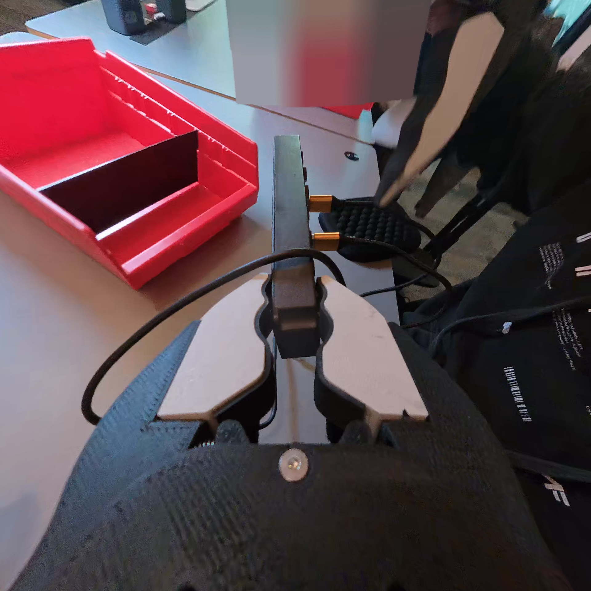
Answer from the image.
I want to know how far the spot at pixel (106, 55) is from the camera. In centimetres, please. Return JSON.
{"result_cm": 32.7}
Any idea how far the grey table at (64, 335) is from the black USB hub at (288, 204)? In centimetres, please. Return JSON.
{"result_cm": 25.6}
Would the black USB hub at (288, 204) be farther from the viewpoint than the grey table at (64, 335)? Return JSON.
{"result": false}
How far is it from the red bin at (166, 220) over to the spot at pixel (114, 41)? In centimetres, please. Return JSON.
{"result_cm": 54.6}
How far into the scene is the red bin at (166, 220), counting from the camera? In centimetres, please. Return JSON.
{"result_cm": 33.6}
